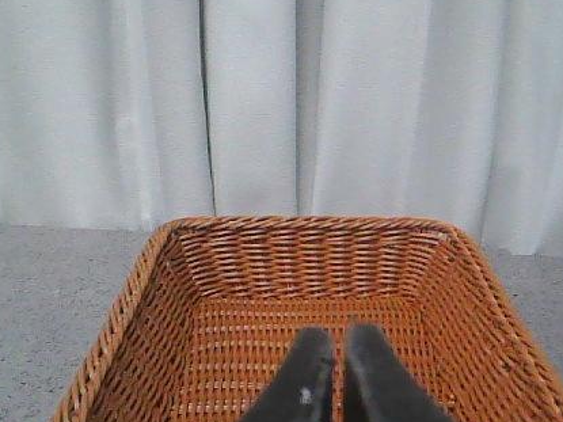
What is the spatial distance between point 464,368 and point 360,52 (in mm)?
301

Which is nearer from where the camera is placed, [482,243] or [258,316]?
[258,316]

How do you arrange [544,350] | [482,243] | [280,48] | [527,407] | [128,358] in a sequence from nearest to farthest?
[527,407]
[128,358]
[544,350]
[280,48]
[482,243]

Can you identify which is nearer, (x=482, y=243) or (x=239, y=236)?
(x=239, y=236)

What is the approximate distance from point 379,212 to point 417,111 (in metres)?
0.109

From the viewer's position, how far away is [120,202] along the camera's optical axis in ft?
2.199

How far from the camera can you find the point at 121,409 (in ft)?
1.154

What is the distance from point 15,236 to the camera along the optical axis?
0.660 meters

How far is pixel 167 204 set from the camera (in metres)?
0.658

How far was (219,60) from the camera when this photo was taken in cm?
59.7

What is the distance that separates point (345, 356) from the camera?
99mm

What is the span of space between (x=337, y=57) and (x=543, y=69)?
0.629 ft

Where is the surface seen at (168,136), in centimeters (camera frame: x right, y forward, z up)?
(-10.2, 62.4, 6.8)

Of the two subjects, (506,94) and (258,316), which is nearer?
(258,316)

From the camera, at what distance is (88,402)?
0.320 m

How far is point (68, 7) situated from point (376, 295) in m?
0.360

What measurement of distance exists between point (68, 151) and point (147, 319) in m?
0.285

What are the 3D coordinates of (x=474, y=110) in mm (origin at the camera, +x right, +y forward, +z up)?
(178, 607, 93)

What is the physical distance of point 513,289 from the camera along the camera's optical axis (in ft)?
1.887

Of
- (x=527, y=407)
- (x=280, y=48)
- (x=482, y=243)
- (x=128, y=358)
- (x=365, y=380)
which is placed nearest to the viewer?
(x=365, y=380)

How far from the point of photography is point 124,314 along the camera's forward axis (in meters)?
0.398

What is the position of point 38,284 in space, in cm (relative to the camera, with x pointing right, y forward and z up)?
(-19.8, 57.0, -6.0)

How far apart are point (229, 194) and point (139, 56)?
149 mm
